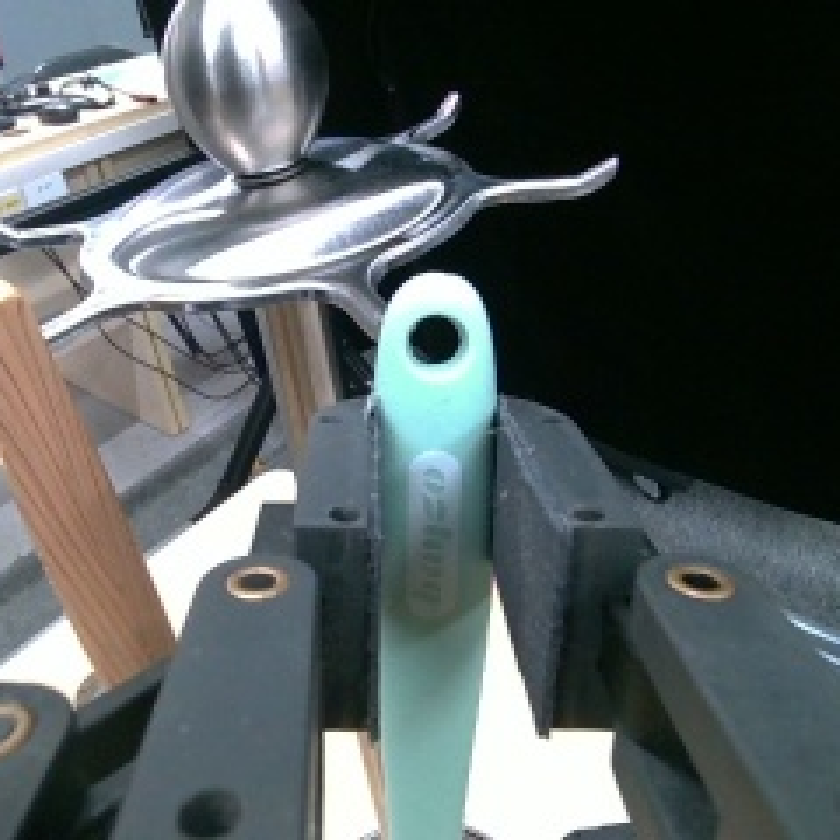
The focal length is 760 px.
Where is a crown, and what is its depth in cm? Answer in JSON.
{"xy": [281, 211], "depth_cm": 14.5}
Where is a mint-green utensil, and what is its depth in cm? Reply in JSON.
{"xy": [432, 404], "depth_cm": 10.1}
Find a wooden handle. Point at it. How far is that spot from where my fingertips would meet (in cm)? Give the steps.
Where the fingertips would meet: at (427, 463), depth ~ 11.2 cm
Wooden handle: at (54, 488), depth ~ 13.8 cm
Ahead = object depth - fingertip depth = 13.8 - 11.2 = 2.6 cm
Right of the fingertips ~ -6.5 cm
Down from the fingertips ~ 0.6 cm
Total distance = sqrt(ahead**2 + right**2 + down**2) = sqrt(2.6**2 + (-6.5)**2 + 0.6**2) = 7.0 cm
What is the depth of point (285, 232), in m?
0.140
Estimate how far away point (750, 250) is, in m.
1.032
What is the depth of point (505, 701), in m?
0.489
